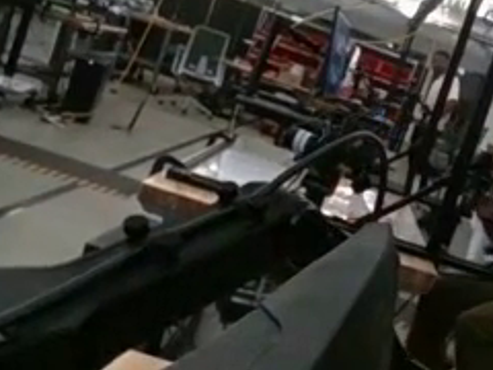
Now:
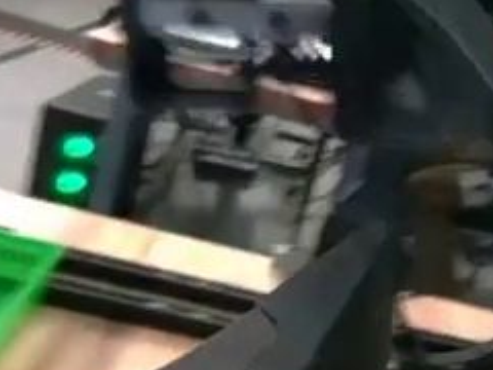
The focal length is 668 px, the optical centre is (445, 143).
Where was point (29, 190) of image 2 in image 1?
hidden
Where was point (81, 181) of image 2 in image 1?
hidden
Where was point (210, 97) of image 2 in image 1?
moved
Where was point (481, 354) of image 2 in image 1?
out of view
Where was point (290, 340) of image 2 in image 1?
on the gripper
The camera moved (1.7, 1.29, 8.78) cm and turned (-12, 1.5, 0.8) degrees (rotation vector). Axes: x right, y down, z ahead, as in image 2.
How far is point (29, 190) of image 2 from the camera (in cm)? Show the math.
Match in image 1: hidden, so can't triangulate
Estimated depth ≈ 203.5 cm
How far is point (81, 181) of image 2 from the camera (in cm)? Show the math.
Match in image 1: hidden, so can't triangulate
Estimated depth ≈ 203.1 cm
